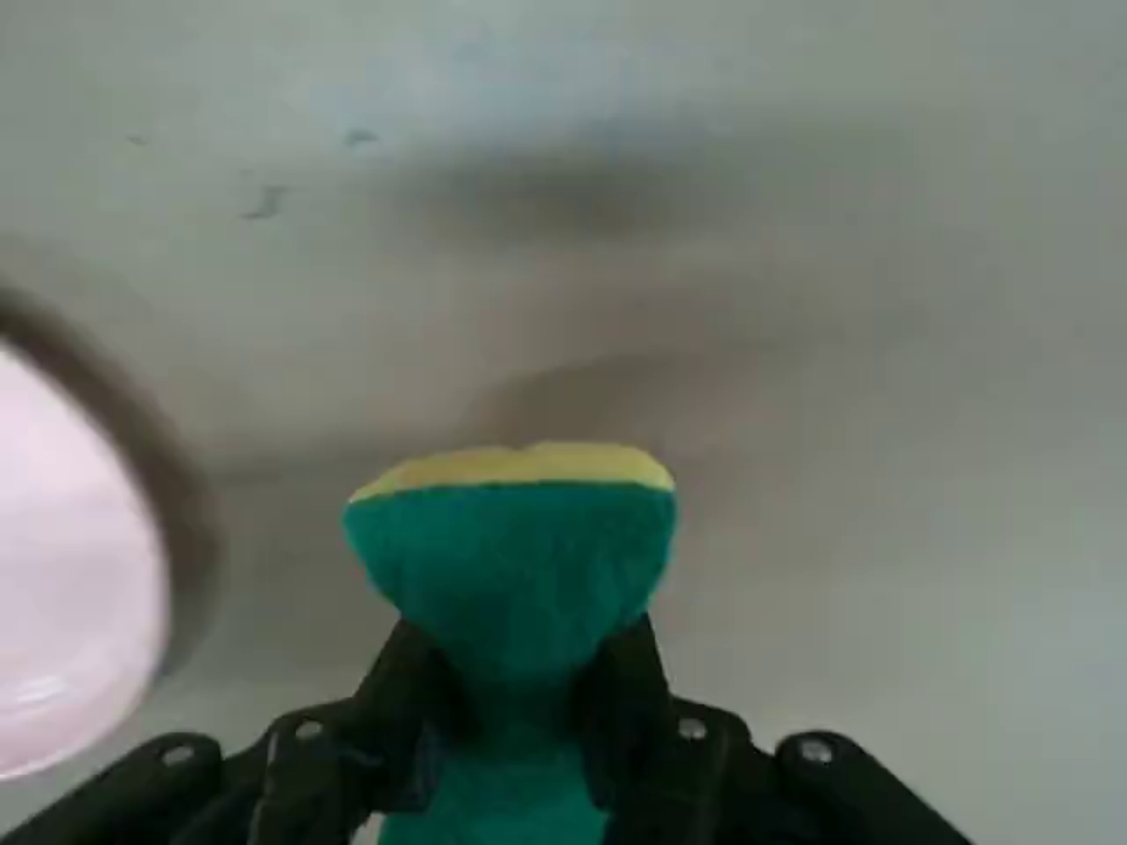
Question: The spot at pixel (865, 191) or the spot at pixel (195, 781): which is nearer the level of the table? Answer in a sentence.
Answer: The one that's lower is the spot at pixel (865, 191).

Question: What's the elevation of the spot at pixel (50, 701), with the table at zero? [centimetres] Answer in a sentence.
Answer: Measured up from the table, the spot at pixel (50, 701) is at 1.5 cm.

